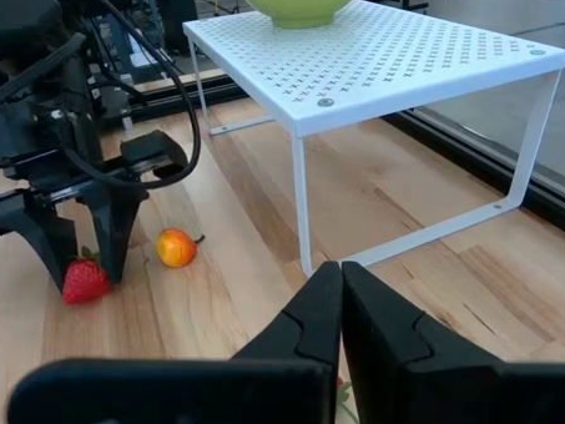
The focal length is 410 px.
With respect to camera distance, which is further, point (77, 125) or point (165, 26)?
point (165, 26)

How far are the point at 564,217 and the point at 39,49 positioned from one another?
42.2 centimetres

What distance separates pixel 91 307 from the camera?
0.314 meters

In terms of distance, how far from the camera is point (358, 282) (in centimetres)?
8.8

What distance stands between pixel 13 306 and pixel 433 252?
1.096ft

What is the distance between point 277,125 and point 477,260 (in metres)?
0.326

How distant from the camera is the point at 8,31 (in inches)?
10.20

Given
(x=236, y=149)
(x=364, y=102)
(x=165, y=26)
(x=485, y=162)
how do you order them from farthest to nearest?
(x=165, y=26) → (x=236, y=149) → (x=485, y=162) → (x=364, y=102)

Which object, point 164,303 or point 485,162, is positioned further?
point 485,162

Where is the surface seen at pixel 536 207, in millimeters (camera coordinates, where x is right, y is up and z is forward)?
(229, 4, 349)

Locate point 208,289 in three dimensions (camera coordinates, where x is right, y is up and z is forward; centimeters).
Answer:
(-5.6, -6.0, 31.6)

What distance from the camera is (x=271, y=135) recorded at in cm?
52.6

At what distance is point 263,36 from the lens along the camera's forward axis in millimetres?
382

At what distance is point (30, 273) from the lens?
35.2 cm

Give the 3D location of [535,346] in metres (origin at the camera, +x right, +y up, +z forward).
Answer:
(0.161, -0.085, 0.247)

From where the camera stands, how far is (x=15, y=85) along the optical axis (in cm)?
27.6

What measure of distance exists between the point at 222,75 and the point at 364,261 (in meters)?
0.464

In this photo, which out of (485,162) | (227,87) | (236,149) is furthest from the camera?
(227,87)

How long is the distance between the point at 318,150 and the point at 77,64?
0.852 ft

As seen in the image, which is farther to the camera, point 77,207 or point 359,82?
point 77,207

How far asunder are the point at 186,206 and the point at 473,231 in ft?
0.889

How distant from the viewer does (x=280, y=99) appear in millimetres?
249

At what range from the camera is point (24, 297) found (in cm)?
32.9
